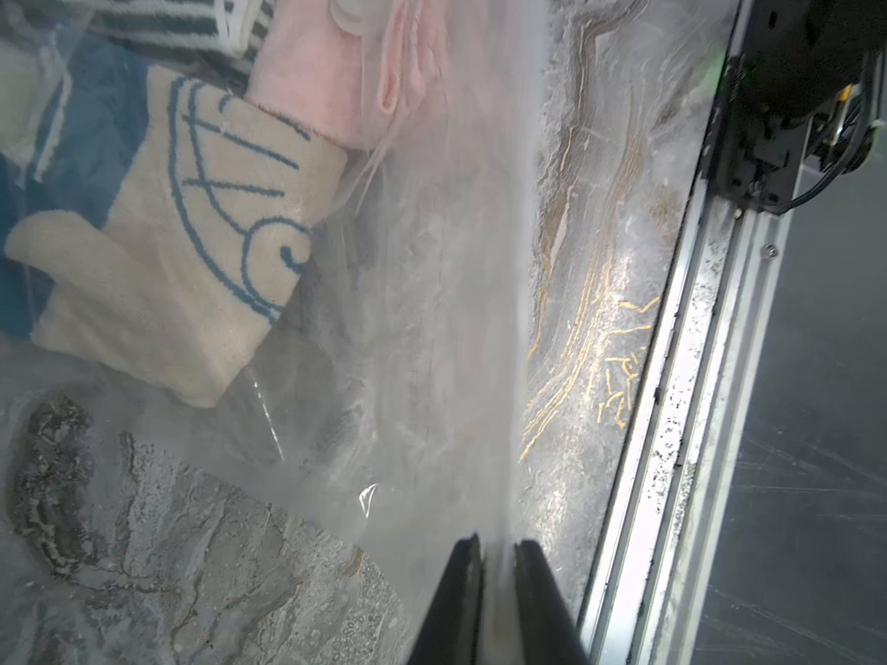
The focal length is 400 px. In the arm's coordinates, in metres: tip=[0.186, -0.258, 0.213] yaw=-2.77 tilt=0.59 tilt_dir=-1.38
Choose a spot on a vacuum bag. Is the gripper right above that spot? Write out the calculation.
Vacuum bag: at (432, 371)
Where the gripper would land: (469, 442)
Offset right in the picture ≈ -0.027 m
Offset up in the picture ≈ 0.049 m
Picture right, in the arm's axes = (cos(yaw), sin(yaw)) = (cos(-2.77), sin(-2.77)) = (-0.932, -0.363)
Picture up, in the arm's axes = (-sin(yaw), cos(yaw)) = (0.363, -0.932)
Move = offset right · picture right + offset up · picture up = -0.027 · (-0.932, -0.363) + 0.049 · (0.363, -0.932) = (0.043, -0.036) m
New position = tip + move = (0.186, -0.258) + (0.043, -0.036) = (0.229, -0.294) m
Length of the move = √(0.043² + (-0.036)²) = 0.056 m
Lined up (within 0.02 m)? 0.056 ≥ 0.02, so no
